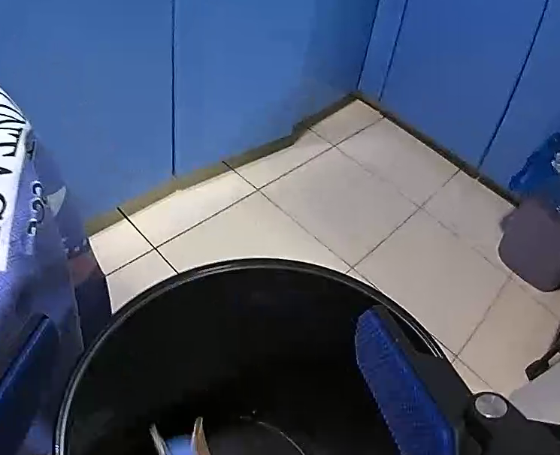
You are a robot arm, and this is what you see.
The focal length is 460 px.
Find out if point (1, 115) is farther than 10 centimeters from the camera yep
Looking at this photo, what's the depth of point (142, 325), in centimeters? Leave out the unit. 25.4
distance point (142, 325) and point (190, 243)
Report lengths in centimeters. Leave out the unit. 72.3
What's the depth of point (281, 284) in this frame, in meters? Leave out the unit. 0.285
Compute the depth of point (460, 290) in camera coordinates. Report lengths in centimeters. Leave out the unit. 100.2
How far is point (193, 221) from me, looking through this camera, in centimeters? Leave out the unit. 101.4
